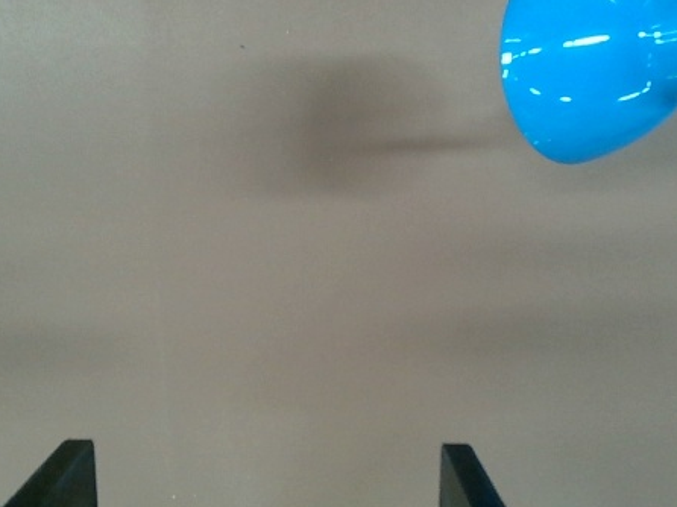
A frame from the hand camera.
find the forward offset of the blue desk lamp from the fingertips along the approach axis
I need it in cm.
12.3
What vertical offset, in the gripper frame, lies between the blue desk lamp and the gripper's approach axis in cm?
up by 14.2
For alignment with the blue desk lamp, is a left correction of the hand required?
nope
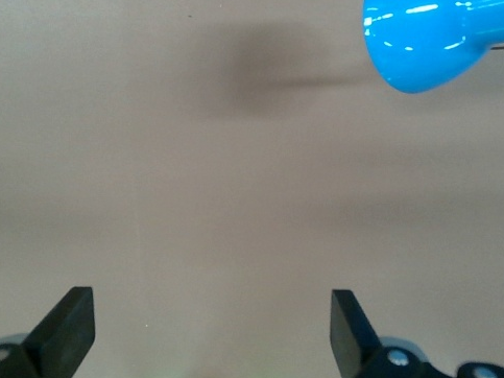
find the forward offset of the blue desk lamp from the fingertips along the approach axis
I need it in cm.
12.5
What vertical offset, in the gripper frame, lies between the blue desk lamp and the gripper's approach axis in cm?
up by 14.5
For alignment with the blue desk lamp, is a left correction of the hand required?
nope
